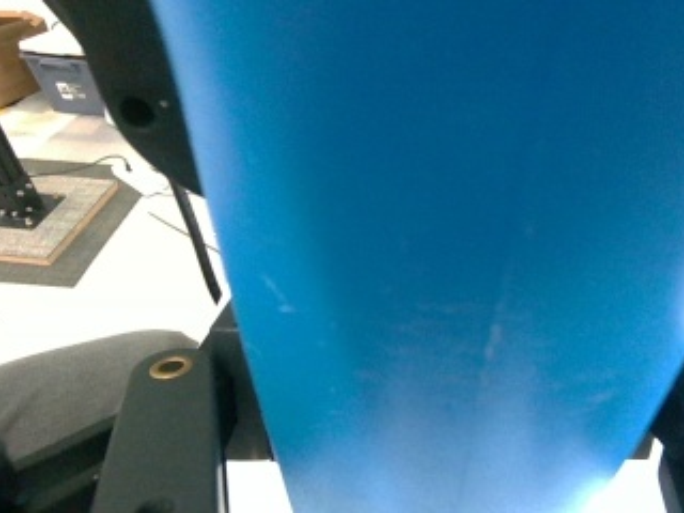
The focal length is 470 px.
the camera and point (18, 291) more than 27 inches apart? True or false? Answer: True.
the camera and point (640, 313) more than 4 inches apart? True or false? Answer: False.
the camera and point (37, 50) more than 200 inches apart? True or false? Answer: False.
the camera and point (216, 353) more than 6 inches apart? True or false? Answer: False.
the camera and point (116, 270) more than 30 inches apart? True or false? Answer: True.
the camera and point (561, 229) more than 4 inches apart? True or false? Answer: False.
